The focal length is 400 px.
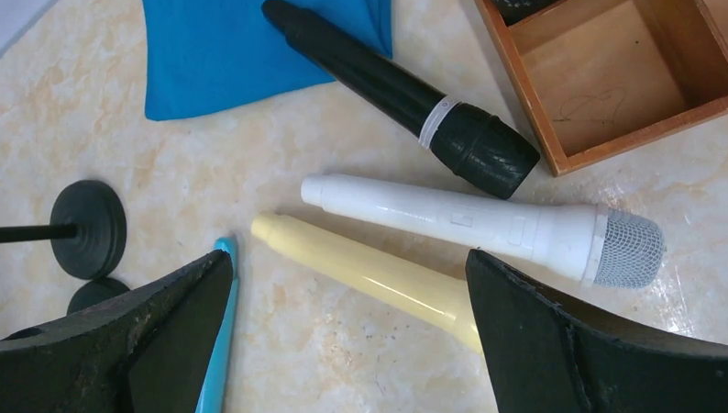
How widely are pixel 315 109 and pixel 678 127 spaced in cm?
24.4

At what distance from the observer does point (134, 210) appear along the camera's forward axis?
41.8cm

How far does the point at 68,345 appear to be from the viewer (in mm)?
65

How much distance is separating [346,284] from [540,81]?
20.6 cm

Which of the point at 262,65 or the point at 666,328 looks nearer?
the point at 666,328

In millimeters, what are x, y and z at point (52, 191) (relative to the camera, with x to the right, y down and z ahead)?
(-381, -18, 474)

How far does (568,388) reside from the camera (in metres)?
0.080

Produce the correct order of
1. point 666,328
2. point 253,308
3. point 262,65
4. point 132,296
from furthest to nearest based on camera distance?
point 253,308 > point 262,65 > point 666,328 > point 132,296

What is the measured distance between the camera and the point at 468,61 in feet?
0.935

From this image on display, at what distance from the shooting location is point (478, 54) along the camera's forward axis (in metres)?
0.282

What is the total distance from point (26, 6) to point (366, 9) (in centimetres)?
49.1

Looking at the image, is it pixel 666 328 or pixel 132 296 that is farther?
pixel 666 328

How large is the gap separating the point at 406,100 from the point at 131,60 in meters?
0.333

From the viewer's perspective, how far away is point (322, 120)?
331mm

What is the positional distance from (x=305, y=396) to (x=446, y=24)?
321 mm

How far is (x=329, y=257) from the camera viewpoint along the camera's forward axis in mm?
295

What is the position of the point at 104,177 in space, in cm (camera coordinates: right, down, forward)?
(-29.1, -3.2, 43.7)

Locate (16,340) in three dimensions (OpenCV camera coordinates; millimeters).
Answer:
(-61, 24, 69)

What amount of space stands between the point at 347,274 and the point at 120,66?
1.160ft

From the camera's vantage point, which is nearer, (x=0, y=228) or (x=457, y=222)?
(x=457, y=222)

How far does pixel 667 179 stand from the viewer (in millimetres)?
240

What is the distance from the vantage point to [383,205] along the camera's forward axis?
27.7 centimetres

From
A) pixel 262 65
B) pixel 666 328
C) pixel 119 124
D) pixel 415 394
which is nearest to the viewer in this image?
pixel 666 328
